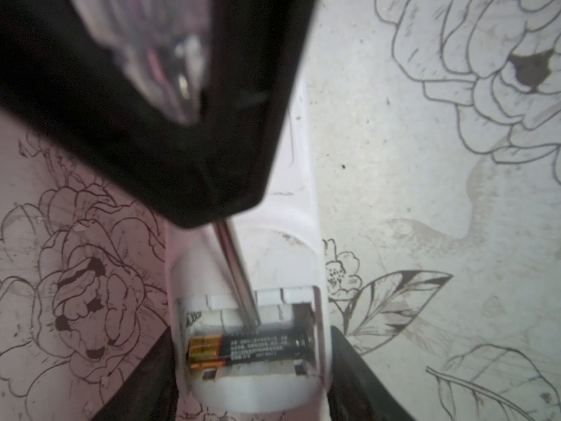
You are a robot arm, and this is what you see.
How far away from the viewer does the remote control near [278, 262] sit? Round it. Use a full sentence.
Answer: From where the picture was taken, the remote control near [278, 262] is about 8 cm away.
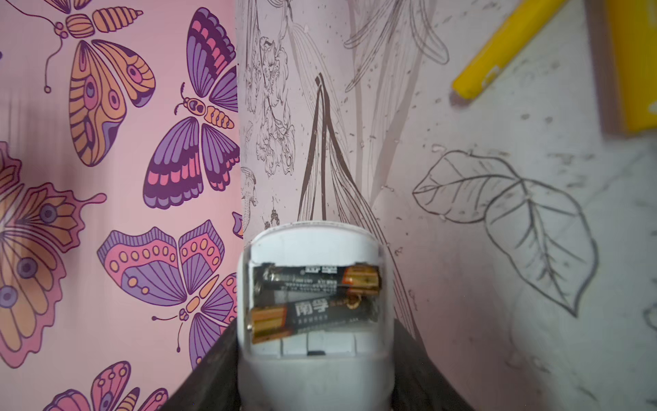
How far away from the viewer does the spot at [587, 82] sit? Round it. Use a full sentence.
Answer: From where the picture was taken, the spot at [587, 82] is about 7 cm away.
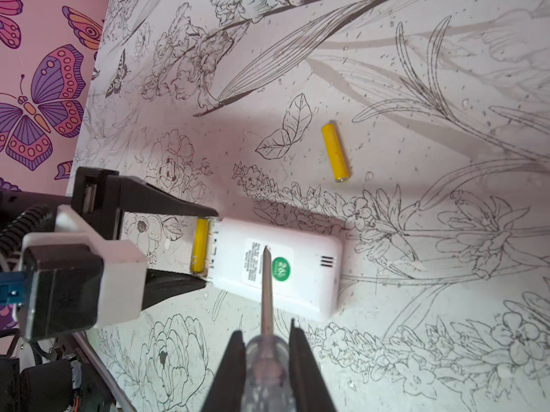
How far away from the viewer does the spot at [426, 86] sit? Round it. Use a full sentence.
Answer: From where the picture was taken, the spot at [426, 86] is about 19 cm away.
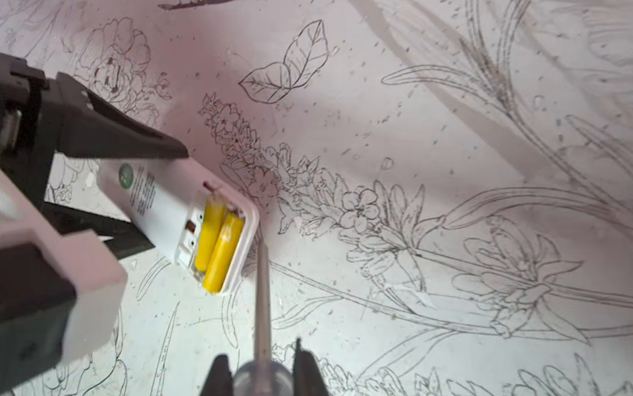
How far away from the viewer does the spot at [160, 370] sit? Round it. Use a full sentence.
Answer: From where the picture was taken, the spot at [160, 370] is about 26 cm away.
